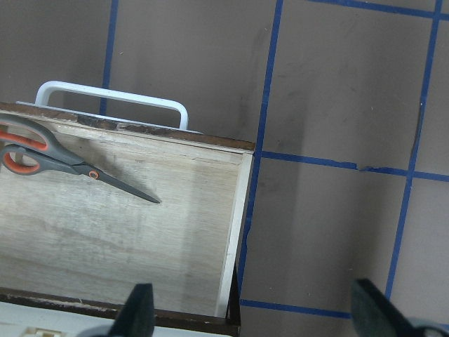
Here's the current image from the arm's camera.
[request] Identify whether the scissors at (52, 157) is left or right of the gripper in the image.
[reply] Left.
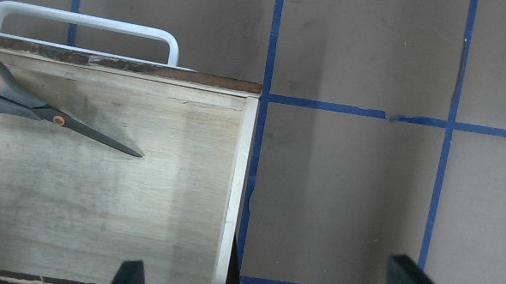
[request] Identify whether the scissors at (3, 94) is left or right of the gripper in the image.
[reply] Left.
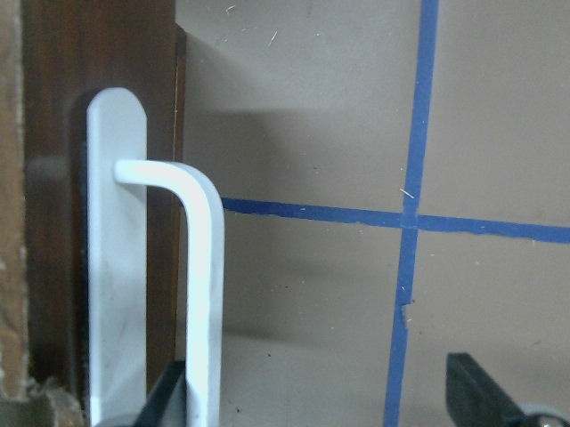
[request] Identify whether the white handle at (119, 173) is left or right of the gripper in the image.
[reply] Left.
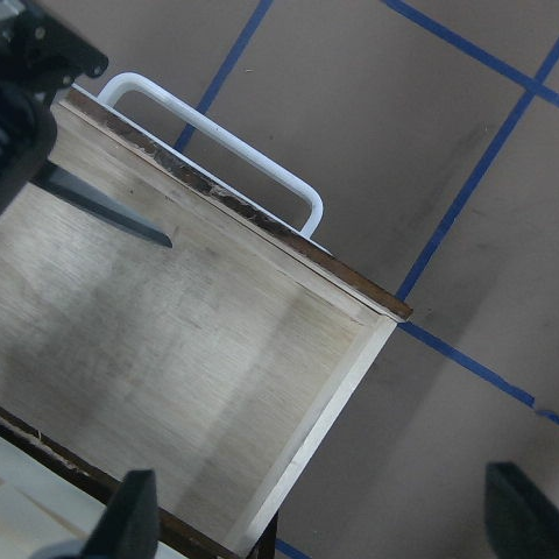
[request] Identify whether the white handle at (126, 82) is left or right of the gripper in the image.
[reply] Left.
